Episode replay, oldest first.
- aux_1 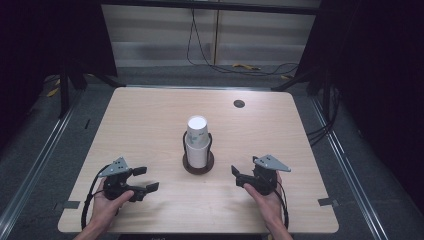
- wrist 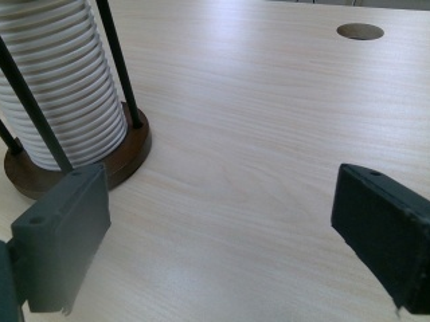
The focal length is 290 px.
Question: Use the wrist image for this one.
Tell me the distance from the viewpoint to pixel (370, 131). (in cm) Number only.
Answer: 22.3

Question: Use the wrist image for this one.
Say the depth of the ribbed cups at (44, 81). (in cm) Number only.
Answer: 14.6

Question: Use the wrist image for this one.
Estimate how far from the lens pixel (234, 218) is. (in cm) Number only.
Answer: 17.2

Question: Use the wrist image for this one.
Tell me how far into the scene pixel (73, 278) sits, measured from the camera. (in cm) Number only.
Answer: 7.2

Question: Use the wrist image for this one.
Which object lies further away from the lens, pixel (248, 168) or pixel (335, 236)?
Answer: pixel (248, 168)

